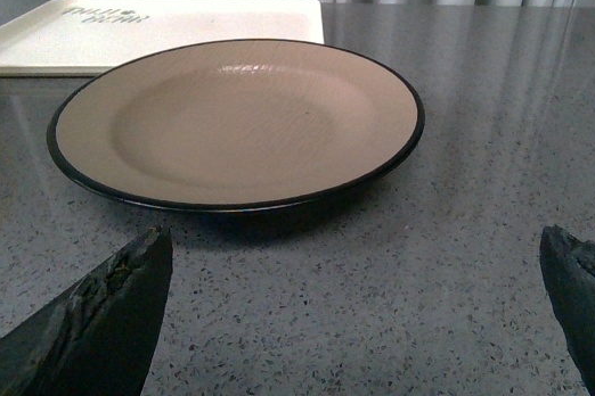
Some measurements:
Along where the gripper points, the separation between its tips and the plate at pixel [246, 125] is 0.203 m.
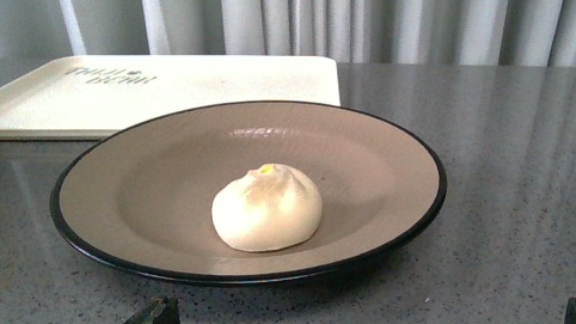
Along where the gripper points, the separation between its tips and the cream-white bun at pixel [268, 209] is 0.131 m.
